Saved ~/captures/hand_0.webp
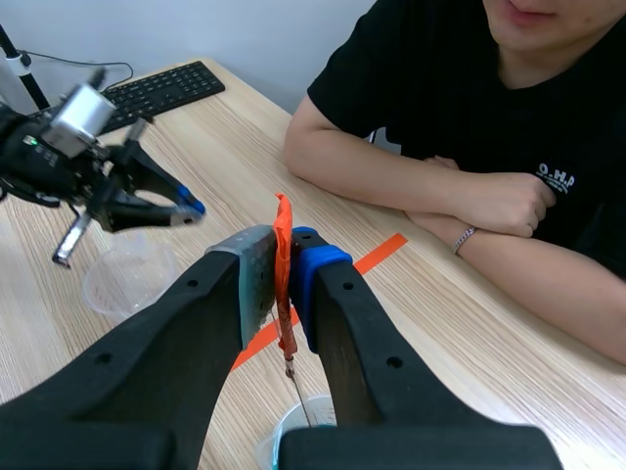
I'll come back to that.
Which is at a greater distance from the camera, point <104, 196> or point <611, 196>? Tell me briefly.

Point <611, 196>, it's more distant.

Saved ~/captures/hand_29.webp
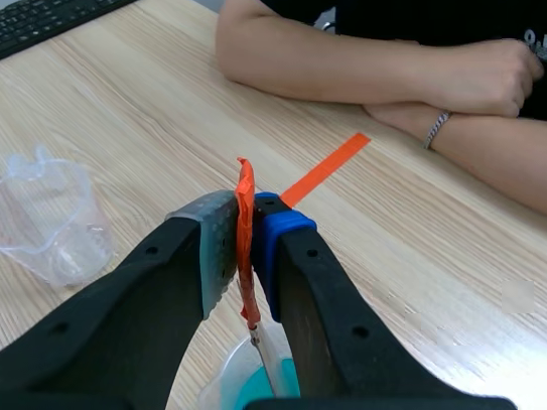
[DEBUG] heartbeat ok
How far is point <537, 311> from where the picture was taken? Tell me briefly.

Roughly 32.9cm.

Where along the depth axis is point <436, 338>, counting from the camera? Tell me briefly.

I'd say 32.4cm.

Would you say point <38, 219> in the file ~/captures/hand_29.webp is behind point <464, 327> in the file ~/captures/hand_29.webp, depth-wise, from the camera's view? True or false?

true

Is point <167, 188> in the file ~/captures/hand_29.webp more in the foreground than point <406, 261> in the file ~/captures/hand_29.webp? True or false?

false

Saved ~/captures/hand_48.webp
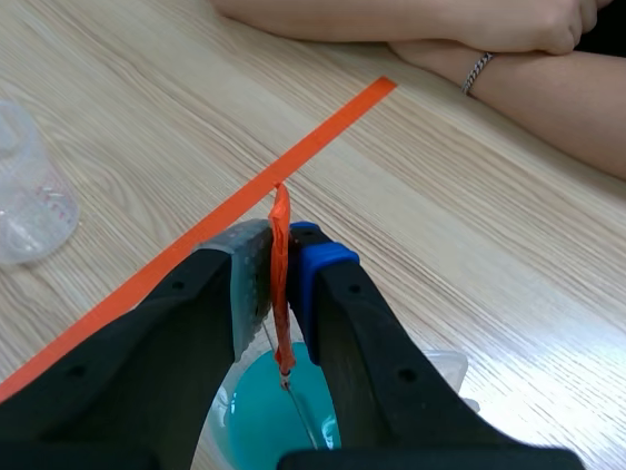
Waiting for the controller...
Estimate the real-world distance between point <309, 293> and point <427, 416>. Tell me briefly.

I'd say 5.1cm.

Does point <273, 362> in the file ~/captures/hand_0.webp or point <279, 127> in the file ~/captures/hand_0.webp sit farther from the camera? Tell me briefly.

I think point <279, 127> in the file ~/captures/hand_0.webp.

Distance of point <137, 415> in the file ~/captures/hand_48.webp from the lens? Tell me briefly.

Its depth is about 6.9cm.

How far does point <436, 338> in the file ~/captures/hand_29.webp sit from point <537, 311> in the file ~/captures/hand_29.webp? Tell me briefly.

Estimated: 9.2cm.

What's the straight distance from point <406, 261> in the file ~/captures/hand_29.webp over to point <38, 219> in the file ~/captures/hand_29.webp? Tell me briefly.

They're about 38.1cm apart.

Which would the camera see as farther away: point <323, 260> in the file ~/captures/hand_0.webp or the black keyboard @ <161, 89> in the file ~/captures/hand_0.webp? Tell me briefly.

The black keyboard @ <161, 89> in the file ~/captures/hand_0.webp is deeper.

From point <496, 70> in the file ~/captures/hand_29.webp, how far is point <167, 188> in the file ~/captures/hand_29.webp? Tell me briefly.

Roughly 35.7cm.

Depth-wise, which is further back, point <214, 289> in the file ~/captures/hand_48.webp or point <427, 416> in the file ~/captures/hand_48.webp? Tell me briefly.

Point <214, 289> in the file ~/captures/hand_48.webp sits farther back.

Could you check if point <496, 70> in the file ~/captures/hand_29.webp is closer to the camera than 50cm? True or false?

true

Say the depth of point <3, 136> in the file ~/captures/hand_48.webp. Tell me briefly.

Its depth is about 30.7cm.

